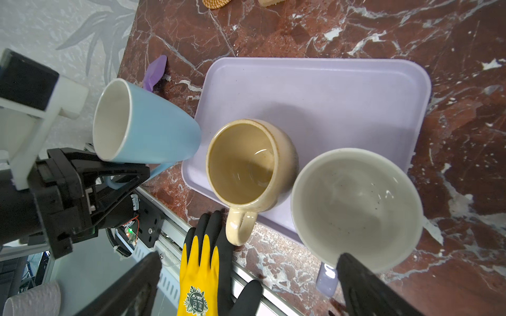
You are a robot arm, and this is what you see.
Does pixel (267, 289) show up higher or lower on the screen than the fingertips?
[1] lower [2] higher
[1] lower
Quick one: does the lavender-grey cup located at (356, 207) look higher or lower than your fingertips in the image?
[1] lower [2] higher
[2] higher
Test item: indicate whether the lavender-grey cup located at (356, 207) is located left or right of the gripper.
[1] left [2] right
[2] right
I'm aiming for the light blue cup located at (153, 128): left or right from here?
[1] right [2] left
[2] left
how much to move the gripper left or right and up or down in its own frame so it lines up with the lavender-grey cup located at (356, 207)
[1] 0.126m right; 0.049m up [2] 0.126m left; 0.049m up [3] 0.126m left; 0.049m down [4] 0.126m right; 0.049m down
[4] 0.126m right; 0.049m down
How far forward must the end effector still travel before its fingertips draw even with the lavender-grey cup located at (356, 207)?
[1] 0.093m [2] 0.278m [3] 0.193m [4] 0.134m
[1] 0.093m
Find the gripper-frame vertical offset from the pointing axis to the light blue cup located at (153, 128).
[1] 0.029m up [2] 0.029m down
[1] 0.029m up
